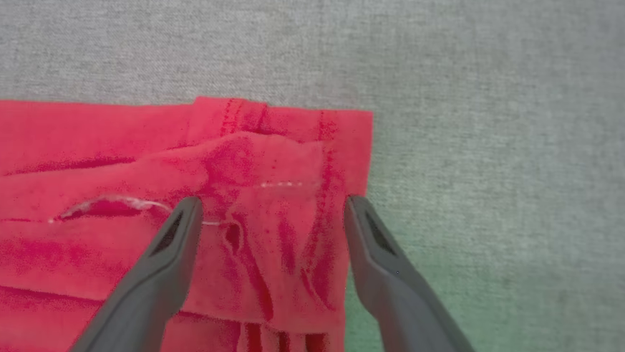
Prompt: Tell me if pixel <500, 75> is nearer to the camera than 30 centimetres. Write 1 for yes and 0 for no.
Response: 1

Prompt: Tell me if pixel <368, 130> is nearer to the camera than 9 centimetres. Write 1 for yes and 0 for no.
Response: 0

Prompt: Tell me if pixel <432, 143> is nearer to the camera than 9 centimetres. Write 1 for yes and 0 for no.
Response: 0

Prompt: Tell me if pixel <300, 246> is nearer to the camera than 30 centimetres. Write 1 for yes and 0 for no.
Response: 1

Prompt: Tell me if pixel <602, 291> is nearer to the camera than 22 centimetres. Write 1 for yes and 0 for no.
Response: 1

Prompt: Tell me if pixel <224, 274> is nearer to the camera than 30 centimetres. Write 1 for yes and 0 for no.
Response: 1

